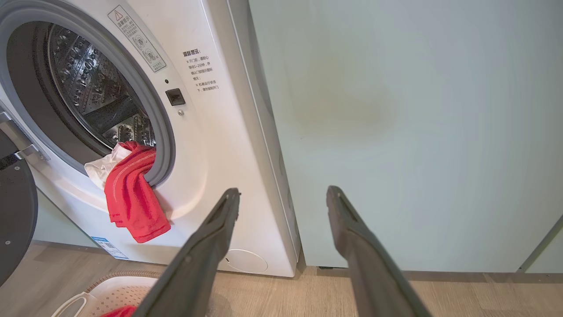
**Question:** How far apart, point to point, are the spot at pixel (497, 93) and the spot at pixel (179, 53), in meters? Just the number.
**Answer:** 0.355

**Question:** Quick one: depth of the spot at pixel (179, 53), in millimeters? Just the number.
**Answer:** 244

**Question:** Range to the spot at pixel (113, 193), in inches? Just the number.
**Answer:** 16.8

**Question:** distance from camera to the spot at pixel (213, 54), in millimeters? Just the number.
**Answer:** 238

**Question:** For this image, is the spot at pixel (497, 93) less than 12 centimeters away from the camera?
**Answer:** No

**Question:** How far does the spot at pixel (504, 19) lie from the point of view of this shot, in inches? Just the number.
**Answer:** 7.2

